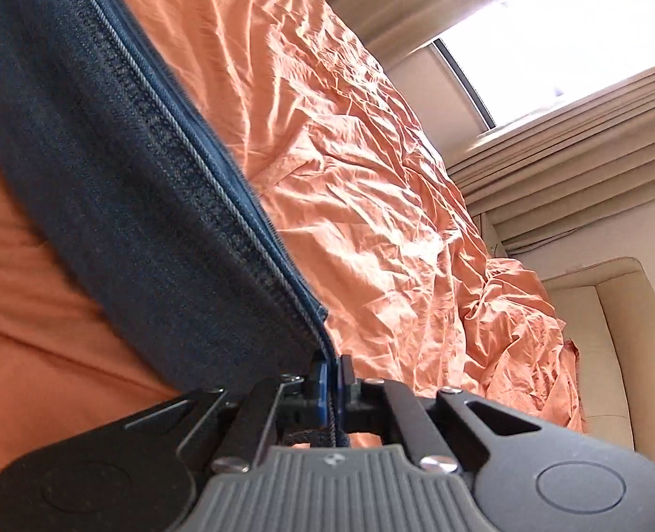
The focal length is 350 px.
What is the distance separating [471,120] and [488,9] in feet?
1.998

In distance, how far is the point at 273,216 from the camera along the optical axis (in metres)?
0.435

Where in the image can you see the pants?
(117, 187)

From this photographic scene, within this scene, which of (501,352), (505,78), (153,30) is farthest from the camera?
(505,78)

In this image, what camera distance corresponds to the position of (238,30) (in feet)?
1.639

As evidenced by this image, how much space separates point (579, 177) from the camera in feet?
4.681

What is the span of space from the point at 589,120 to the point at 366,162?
4.551 feet

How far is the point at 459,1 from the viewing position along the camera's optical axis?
1.160 m

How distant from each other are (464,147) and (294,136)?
1371 mm

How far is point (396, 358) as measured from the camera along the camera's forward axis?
1.645 ft

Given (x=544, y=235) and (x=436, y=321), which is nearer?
(x=436, y=321)

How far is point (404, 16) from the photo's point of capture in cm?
130.2

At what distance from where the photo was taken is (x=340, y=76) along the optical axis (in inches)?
28.88

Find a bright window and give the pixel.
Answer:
(567,31)

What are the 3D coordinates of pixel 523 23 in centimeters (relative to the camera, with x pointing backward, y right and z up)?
(-125.4, 96.5, 122.7)

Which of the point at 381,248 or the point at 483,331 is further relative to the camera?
the point at 483,331

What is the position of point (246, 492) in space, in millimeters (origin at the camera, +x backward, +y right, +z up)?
(-48, -13, -36)

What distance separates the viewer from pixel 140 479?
4.7 centimetres

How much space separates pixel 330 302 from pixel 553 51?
5.977 ft
